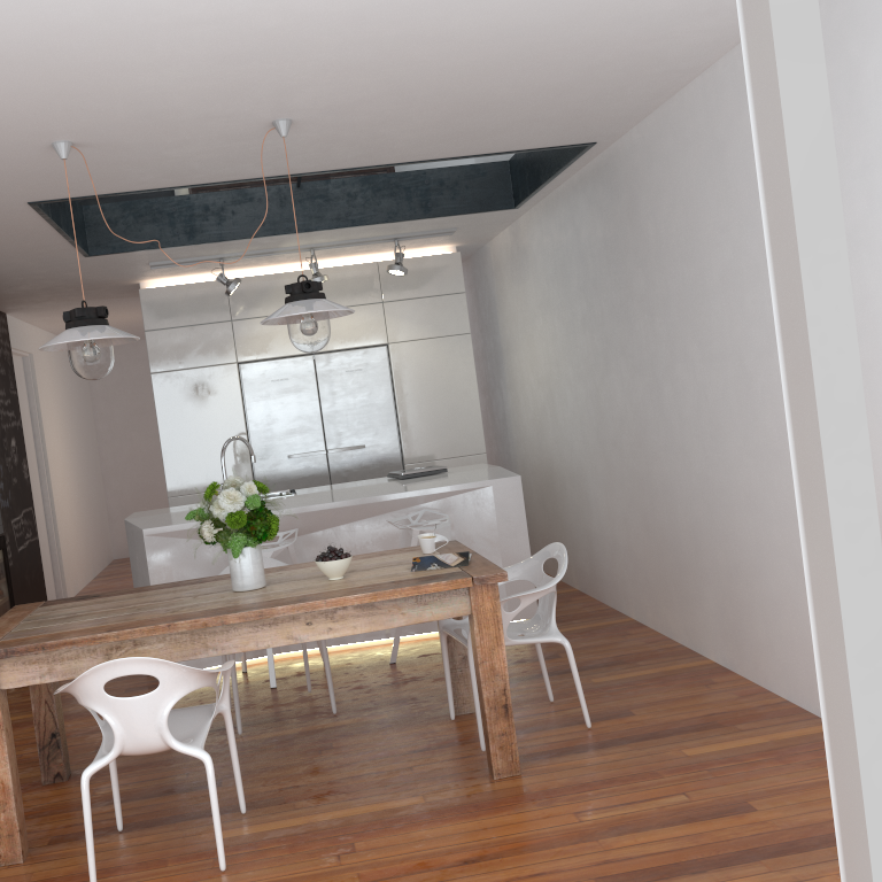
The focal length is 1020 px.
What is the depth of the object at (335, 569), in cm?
389.8
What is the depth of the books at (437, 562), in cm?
393.9
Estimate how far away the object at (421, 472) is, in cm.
641.5
